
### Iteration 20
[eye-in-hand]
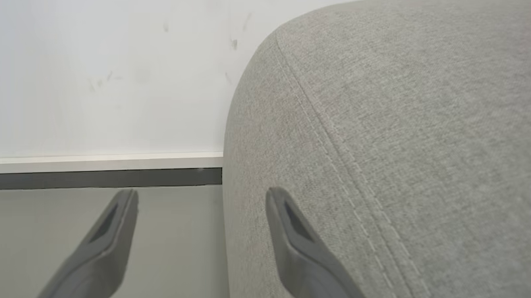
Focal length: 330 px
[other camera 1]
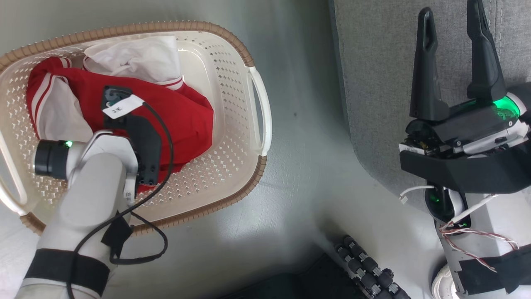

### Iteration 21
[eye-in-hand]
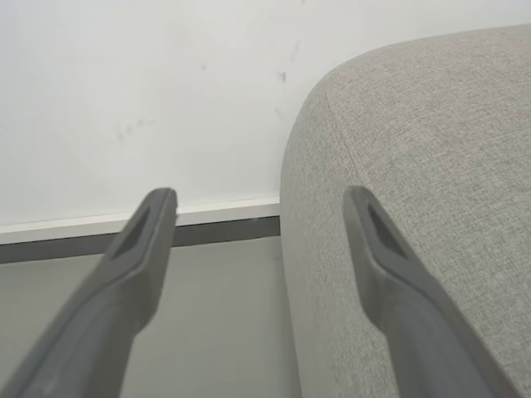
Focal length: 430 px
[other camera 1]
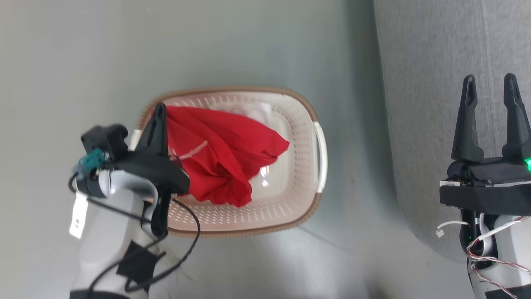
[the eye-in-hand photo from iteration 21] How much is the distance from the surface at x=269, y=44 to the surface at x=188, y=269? 33.3 centimetres
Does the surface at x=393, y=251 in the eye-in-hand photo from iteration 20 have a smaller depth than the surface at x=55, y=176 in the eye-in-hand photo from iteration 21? Yes
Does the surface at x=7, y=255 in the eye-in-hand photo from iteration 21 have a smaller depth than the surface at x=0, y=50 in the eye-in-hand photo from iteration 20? No
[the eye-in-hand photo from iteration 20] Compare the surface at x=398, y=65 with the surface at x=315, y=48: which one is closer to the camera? The surface at x=398, y=65
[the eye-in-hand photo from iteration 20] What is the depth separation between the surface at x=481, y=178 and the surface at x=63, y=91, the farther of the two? 34.0 centimetres
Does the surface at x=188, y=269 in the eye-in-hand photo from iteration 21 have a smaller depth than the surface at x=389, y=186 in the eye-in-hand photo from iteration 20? No
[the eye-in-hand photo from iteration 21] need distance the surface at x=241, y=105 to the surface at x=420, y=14 22.8 centimetres
